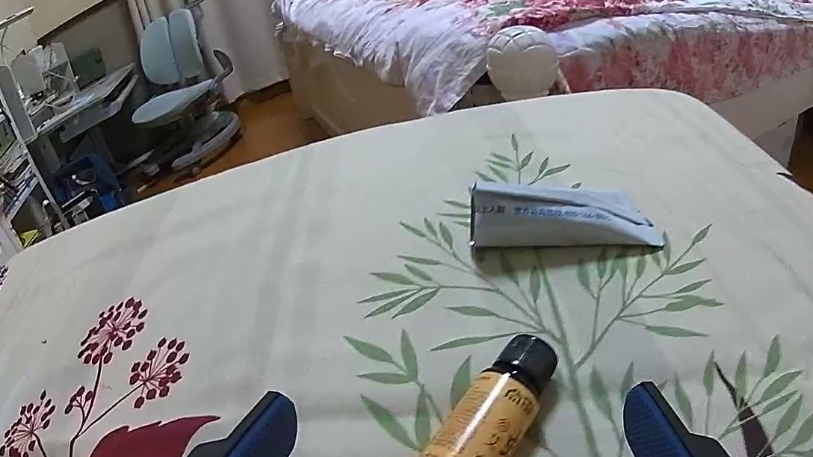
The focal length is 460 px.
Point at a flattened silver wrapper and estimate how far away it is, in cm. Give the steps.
Position in the image: (561, 224)
Edges: (567, 187), (567, 246)
Span in pixels = 246 - 187 = 59 px
Physical span ≈ 2.7 cm
Distance from the camera = focal length · physical span / span in pixels = 460 · 2.7 / 59 = 21.1 cm
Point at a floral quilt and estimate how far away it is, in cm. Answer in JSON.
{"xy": [549, 1], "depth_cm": 63.3}
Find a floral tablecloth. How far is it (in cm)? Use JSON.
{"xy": [273, 260], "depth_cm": 24.2}
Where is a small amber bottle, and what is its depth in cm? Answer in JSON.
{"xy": [480, 435], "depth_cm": 12.7}
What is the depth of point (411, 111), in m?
0.689
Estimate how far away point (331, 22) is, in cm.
99.8
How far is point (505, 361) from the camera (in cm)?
14.7
